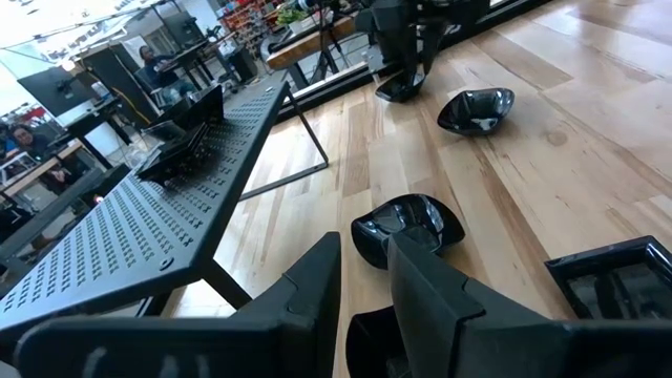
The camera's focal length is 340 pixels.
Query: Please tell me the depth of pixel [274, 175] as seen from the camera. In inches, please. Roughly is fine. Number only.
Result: 22
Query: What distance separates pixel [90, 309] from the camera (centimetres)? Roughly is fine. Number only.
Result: 20
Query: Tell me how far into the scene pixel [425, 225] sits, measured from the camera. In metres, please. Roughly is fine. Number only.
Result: 0.28
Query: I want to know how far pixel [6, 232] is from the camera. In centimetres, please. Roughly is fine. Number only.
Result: 251
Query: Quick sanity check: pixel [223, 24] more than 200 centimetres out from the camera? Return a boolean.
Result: true
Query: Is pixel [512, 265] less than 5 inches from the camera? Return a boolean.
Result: false
